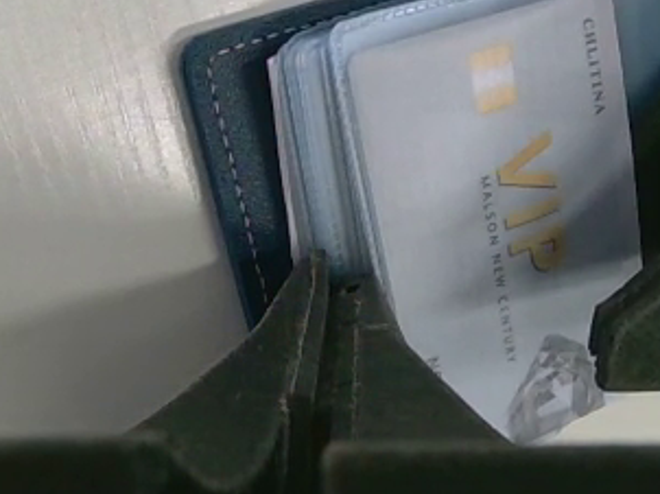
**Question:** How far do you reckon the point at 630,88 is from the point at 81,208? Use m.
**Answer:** 0.105 meters

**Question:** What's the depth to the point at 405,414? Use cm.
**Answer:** 8.5 centimeters

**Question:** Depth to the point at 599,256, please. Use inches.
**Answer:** 6.3 inches

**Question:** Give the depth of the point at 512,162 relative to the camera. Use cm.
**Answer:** 14.7 centimeters

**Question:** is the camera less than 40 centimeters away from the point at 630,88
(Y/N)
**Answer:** Y

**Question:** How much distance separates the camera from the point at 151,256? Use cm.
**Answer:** 14.0 centimeters

